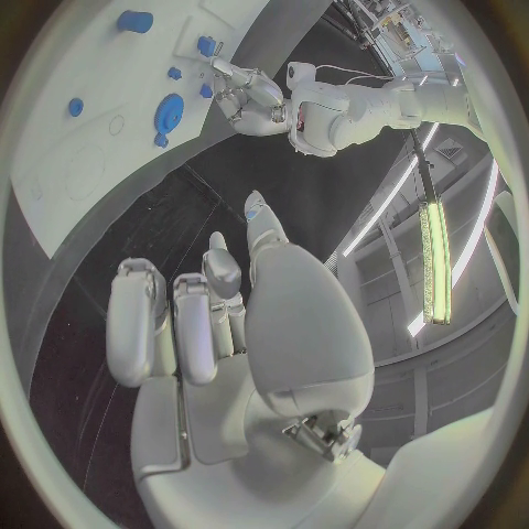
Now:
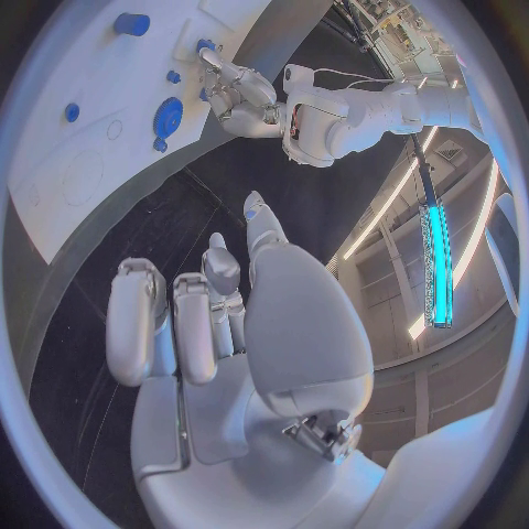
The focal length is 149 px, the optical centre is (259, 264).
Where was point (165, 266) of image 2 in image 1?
[165, 262]
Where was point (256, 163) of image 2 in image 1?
[256, 160]
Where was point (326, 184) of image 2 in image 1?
[326, 181]
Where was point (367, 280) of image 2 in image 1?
[366, 277]
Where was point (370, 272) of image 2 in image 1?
[370, 270]
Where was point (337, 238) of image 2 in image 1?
[337, 235]
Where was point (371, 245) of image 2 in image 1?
[371, 242]
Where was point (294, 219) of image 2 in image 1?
[294, 216]
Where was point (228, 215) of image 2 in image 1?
[228, 212]
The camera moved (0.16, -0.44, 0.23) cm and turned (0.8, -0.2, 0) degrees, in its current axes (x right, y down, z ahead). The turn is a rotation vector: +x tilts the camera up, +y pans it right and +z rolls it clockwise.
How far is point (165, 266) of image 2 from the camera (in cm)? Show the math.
In image 1: (165, 262)
Lens distortion: too large to triangulate
Estimated depth ~ 68.8 cm
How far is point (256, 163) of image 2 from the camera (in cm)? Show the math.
In image 1: (256, 160)
Lens distortion: too large to triangulate
Estimated depth ~ 94.3 cm
